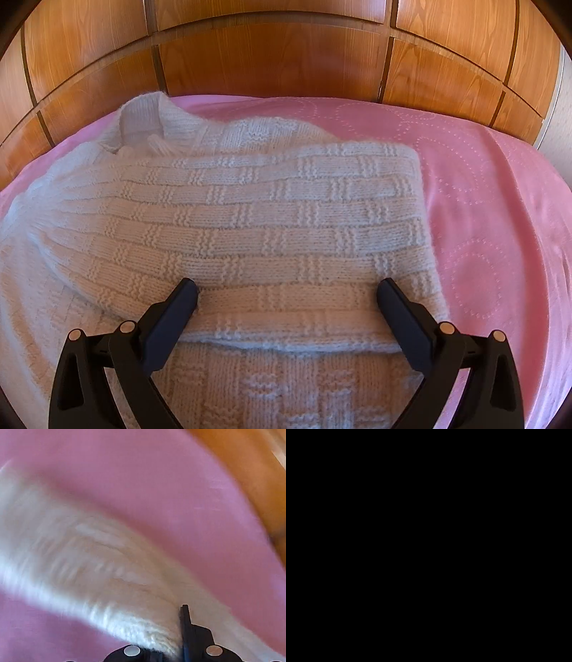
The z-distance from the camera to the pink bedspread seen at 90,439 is 20.2 centimetres.
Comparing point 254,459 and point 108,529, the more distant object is point 254,459.
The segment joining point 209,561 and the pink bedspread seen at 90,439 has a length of 19.1 centimetres.
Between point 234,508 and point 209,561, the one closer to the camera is point 209,561.
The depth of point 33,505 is 13.7 centimetres.
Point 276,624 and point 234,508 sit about 19.4 centimetres from each other.
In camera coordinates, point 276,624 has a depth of 23.2 centimetres.
